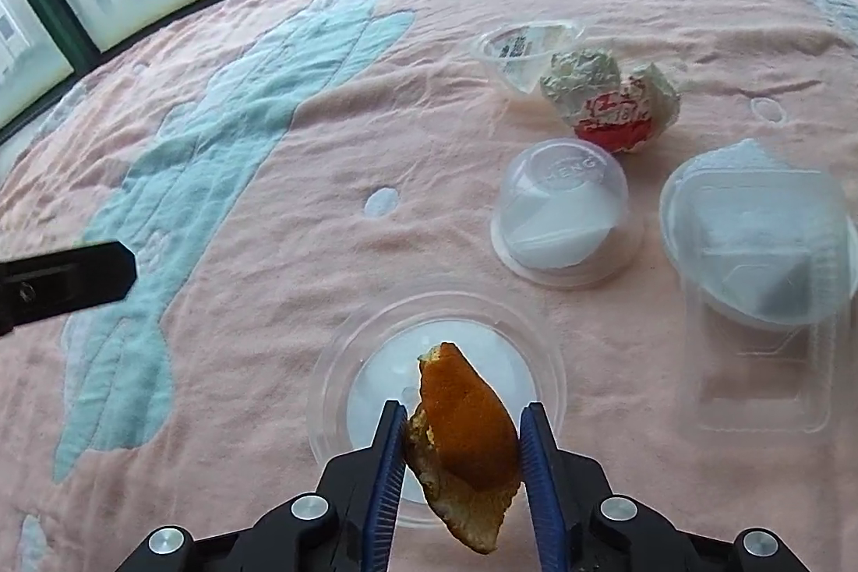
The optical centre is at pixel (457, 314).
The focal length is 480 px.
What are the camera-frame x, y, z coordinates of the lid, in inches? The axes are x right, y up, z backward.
(-2.1, -1.4, -7.7)
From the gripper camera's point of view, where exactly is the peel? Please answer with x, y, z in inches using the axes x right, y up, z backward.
(0.0, -1.4, -4.5)
